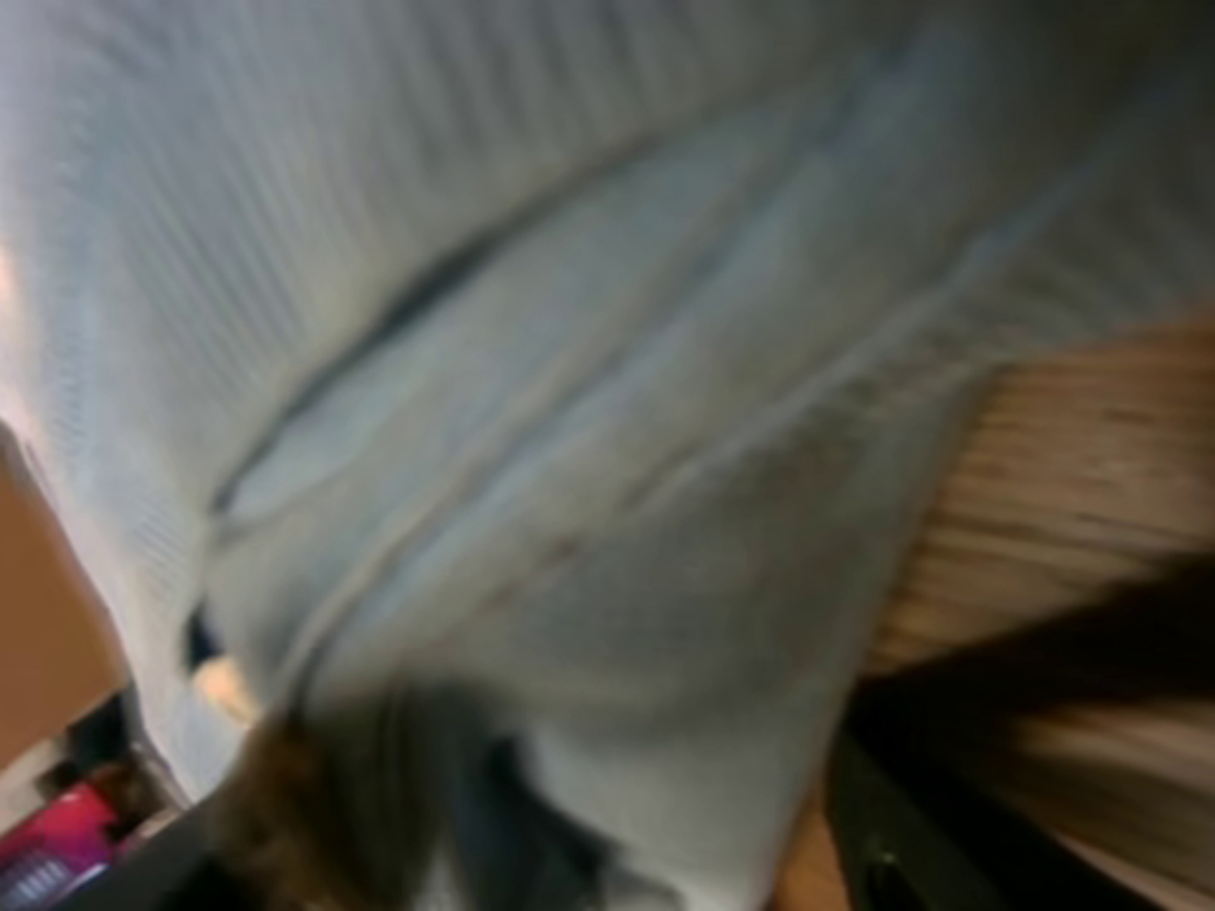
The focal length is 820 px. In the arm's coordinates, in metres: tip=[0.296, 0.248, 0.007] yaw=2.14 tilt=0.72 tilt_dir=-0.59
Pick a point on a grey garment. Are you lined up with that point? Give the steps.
Grey garment: at (479, 315)
Spot straight below the gripper: (616, 738)
Offset right in the picture: about -0.021 m
Offset up in the picture: about 0.047 m
Picture right, in the arm's axes = (cos(yaw), sin(yaw)) = (cos(2.14), sin(2.14)) = (-0.539, 0.842)
Picture up, in the arm's axes = (-sin(yaw), cos(yaw)) = (-0.842, -0.539)
Move = offset right * picture right + offset up * picture up = -0.021 * (-0.539, 0.842) + 0.047 * (-0.842, -0.539) = (-0.028, -0.043) m
Target = tip + move = (0.296, 0.248) + (-0.028, -0.043) = (0.268, 0.205) m
Distance to move = sqrt((-0.028)^2 + (-0.043)^2) = 0.051 m
Lined up (within 0.02 m)? 0.051 >= 0.02, so no
